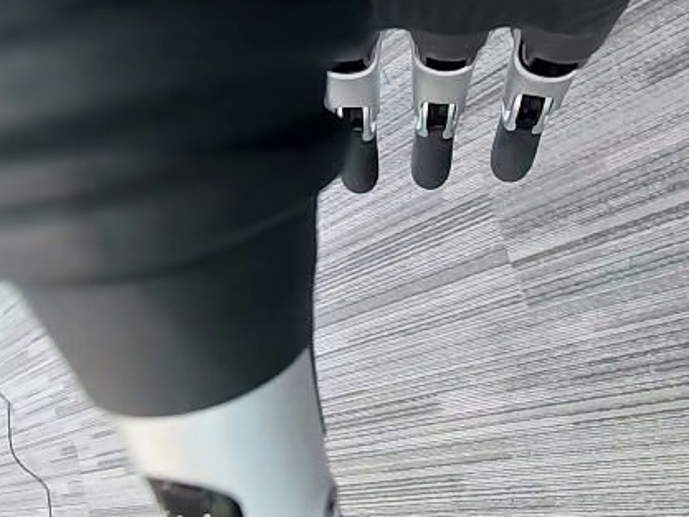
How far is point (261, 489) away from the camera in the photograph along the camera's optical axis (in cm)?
6.4

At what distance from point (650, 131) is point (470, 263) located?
0.277 metres

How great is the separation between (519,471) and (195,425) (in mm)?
715

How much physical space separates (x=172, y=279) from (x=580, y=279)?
624 mm

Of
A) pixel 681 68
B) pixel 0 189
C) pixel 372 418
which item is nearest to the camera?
pixel 0 189

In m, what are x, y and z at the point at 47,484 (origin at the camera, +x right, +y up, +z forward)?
(-0.901, -0.690, 1.666)

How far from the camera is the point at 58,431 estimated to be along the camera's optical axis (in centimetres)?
157.7

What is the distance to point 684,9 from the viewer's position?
0.491 m

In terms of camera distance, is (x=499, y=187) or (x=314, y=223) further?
(x=499, y=187)

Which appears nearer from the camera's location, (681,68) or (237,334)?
(237,334)

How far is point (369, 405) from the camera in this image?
2.702 feet

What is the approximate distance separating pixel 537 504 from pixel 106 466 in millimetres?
1166

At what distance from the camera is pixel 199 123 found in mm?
46

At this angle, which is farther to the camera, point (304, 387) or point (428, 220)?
point (428, 220)

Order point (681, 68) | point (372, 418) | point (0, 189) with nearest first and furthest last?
1. point (0, 189)
2. point (681, 68)
3. point (372, 418)

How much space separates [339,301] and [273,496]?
781 mm

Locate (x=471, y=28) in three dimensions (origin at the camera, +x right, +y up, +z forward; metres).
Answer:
(0.021, 0.039, 0.081)

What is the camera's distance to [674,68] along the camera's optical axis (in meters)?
0.503

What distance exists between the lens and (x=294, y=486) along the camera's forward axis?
0.067 metres

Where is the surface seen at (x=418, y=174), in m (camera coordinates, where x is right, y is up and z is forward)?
(0.029, 0.032, 0.188)

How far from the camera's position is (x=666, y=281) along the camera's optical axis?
532 millimetres

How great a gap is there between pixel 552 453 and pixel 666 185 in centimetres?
36.5

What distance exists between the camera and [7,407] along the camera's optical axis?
71.43 inches
